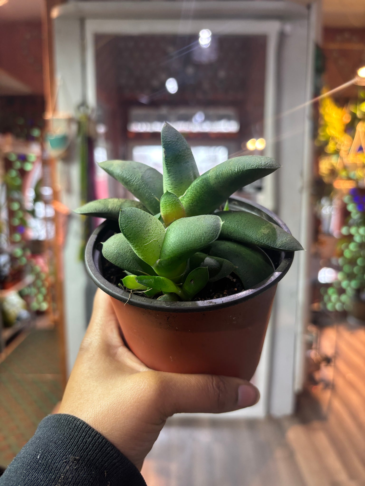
Hey, how wide's the terracotta plastic pot at (195,320)? Tell me briefly. Just about 0.100 meters.
The length of the black pot rim at (191,305) is what? Tell me briefly. 0.103 meters end to end.
